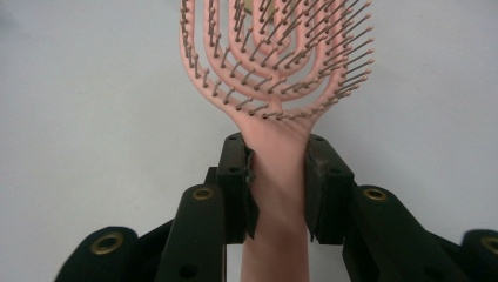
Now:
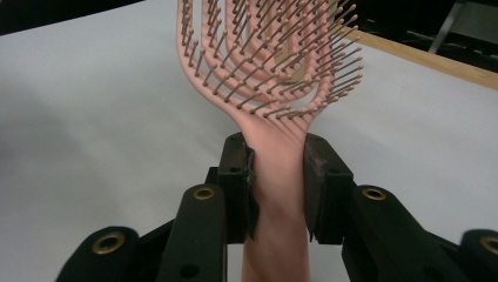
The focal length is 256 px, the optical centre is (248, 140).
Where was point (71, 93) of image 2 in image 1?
[29, 41]
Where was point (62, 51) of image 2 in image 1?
out of view
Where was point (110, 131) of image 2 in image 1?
[69, 87]
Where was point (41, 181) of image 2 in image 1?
[0, 146]
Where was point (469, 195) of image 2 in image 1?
[466, 166]
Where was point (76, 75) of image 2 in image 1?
[35, 18]
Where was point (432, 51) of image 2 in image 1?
out of view
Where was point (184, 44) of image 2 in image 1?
moved
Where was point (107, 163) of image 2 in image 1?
[64, 126]
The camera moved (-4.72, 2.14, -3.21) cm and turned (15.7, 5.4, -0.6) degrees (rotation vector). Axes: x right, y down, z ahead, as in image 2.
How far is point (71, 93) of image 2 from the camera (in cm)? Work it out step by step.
In image 1: (29, 41)
Lens distortion: small
Corrected for the turn = (29, 41) rotated by (-15.7, -5.4, 0.6) degrees = (2, 108)
Parallax in x = 2 − 71 = -69 px
Pixels from centre = 2 − 248 = -246 px
Depth = (focal length × move right − pixels from centre × move ahead) / parallax = (256 × (-4.72) − (-246) × (-3.21)) / (-69) = (-1208.32 − 789.66) / (-69) = -1997.98 / (-69) = 29.0 cm
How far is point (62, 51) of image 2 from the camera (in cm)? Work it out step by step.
In image 1: out of view, so can't triangulate
Estimated depth ≈ 35.9 cm
